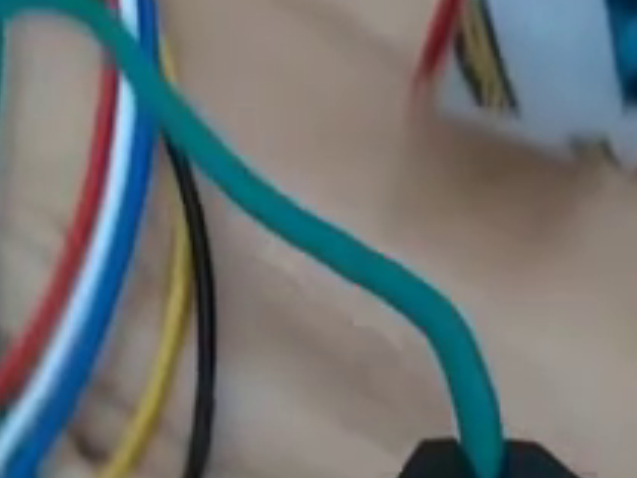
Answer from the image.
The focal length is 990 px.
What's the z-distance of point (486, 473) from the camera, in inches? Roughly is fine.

4 inches

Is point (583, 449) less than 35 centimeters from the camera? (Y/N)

Y

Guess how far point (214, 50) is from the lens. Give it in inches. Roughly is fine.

11 inches

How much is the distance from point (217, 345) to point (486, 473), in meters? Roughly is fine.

0.17 meters

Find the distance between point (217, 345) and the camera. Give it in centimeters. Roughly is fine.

25 centimeters

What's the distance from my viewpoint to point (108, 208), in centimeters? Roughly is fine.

25 centimeters

